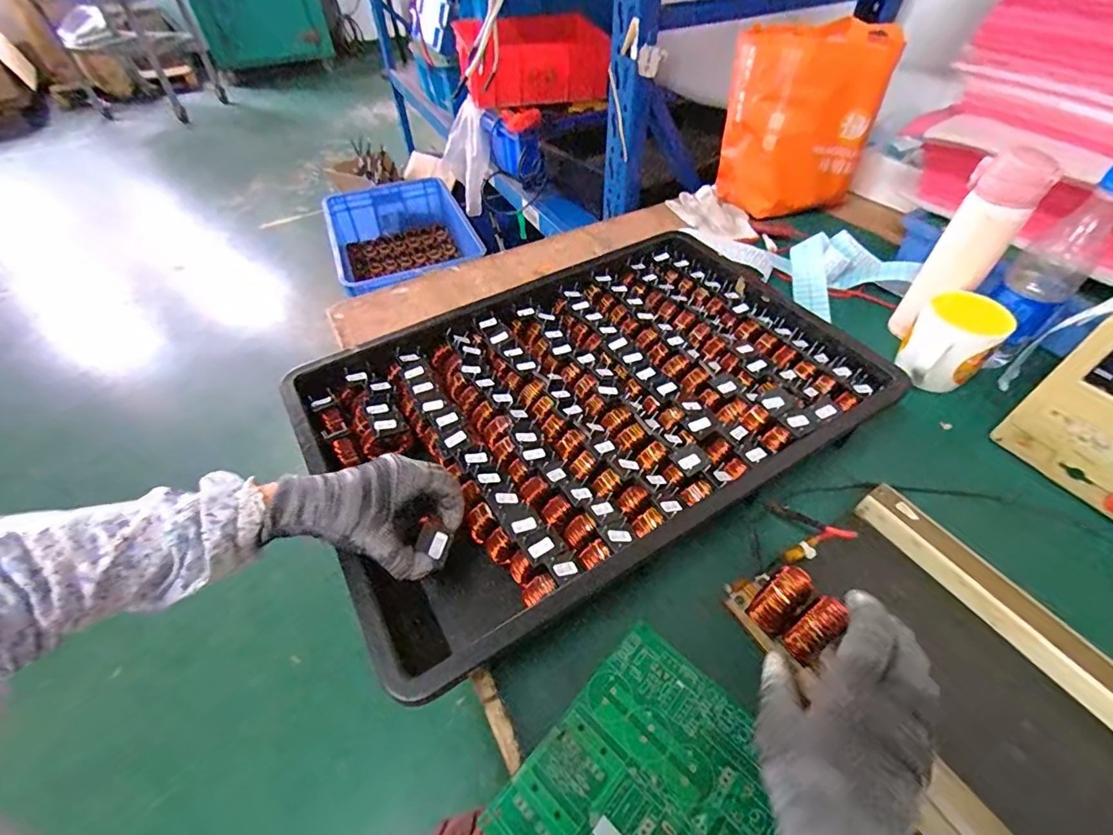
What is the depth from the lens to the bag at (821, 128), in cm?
82.3
